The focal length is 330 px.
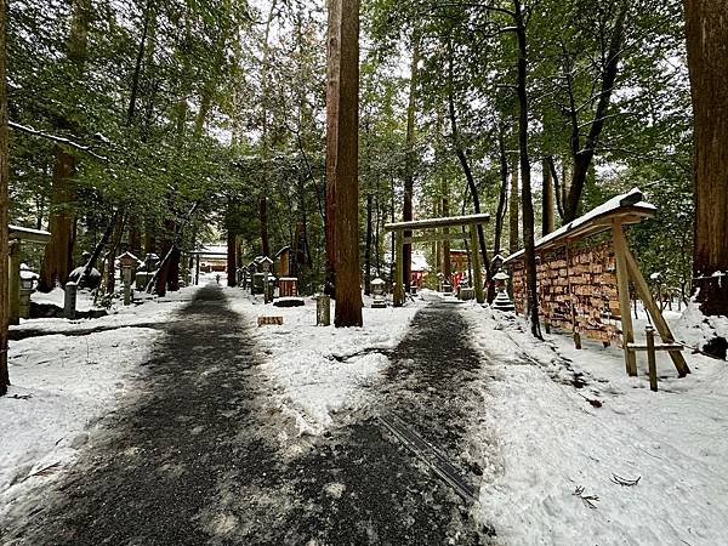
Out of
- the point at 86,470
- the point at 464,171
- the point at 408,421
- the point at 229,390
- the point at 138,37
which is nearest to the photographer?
the point at 86,470

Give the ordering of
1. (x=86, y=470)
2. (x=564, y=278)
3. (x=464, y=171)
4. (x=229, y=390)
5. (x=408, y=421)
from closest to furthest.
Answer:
(x=86, y=470)
(x=408, y=421)
(x=229, y=390)
(x=564, y=278)
(x=464, y=171)

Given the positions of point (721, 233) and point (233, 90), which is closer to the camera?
point (721, 233)

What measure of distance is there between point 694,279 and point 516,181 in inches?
477

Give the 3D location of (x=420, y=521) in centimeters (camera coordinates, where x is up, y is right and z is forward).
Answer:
(-126, 29, 165)

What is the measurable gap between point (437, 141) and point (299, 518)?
14.1 metres

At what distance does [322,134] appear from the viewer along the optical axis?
12867mm

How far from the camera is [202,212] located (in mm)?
15477

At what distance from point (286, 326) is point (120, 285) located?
10837 millimetres

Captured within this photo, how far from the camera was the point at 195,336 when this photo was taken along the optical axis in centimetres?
603

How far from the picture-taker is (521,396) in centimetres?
309

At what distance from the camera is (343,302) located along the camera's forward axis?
6.49 metres

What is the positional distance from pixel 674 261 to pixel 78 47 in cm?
1505

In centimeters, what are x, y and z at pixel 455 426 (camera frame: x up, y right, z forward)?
(-123, 73, 261)

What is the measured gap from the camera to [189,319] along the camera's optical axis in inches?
312

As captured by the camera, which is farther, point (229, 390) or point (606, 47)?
point (606, 47)

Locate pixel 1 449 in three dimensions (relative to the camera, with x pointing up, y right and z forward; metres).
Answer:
(-1.15, -2.37, 2.13)

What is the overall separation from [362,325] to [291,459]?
4452 mm

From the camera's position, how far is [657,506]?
5.49 feet

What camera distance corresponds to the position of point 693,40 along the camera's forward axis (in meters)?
3.81

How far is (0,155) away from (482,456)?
4507 millimetres

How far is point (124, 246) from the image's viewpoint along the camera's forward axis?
1616 cm

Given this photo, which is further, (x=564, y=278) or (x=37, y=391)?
(x=564, y=278)
